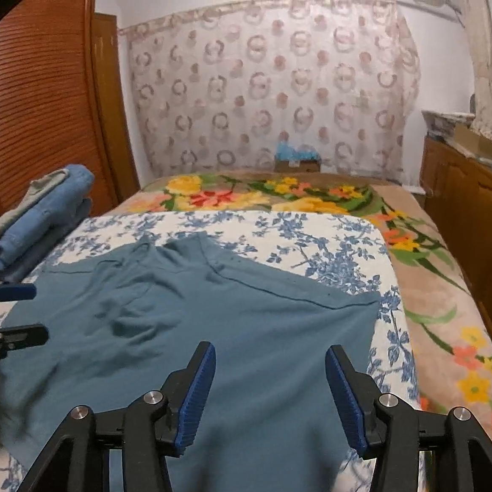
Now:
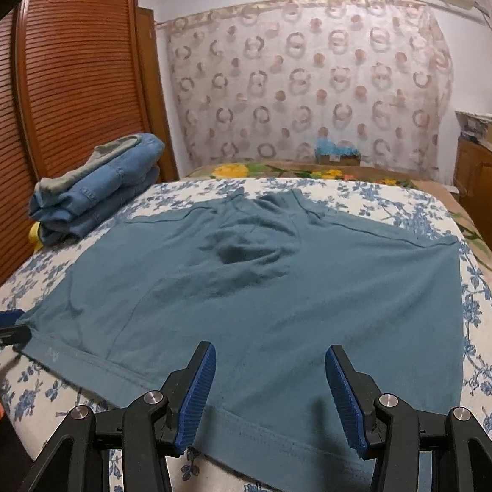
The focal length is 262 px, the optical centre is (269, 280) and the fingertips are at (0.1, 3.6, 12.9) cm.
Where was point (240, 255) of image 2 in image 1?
[122, 329]
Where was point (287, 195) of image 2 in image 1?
[191, 240]
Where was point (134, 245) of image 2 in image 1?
[51, 301]
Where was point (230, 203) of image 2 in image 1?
[135, 253]
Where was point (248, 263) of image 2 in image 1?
[126, 341]
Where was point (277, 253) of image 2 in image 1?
[154, 329]
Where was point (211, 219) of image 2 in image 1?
[113, 275]
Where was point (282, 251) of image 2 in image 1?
[160, 326]
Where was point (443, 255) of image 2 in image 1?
[355, 321]
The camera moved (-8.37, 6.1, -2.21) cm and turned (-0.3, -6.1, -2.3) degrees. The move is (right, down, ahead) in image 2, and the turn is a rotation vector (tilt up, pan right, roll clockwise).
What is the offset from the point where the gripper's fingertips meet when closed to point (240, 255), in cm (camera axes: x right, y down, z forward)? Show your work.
Same point in image 1: (122, 329)
Lens distortion: too large to triangulate
Depth by eye ≈ 23.8 cm
Right of the camera = (x - centre x) × depth / focal length = (240 - 269) × 23.8 / 262 = -2.6 cm
Down from the camera = (y - centre y) × depth / focal length = (255 - 280) × 23.8 / 262 = -2.3 cm
From the fingertips = (right, down, depth) - fingertips = (-2.6, -2.3, 23.8) - (0.1, 3.6, 12.9) = (-2.7, -5.9, 10.9) cm
Between the fingers? no
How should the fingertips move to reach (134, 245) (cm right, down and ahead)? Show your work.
Same point in image 1: (51, 301)
Lens distortion: too large to triangulate
Depth by eye ≈ 29.6 cm
Right of the camera ≈ -16.9 cm
Down from the camera ≈ -4.5 cm
From the fingertips = (right, down, depth) - fingertips = (-16.9, -4.5, 29.6) - (0.1, 3.6, 12.9) = (-17.0, -8.1, 16.7) cm
Between the fingers? no
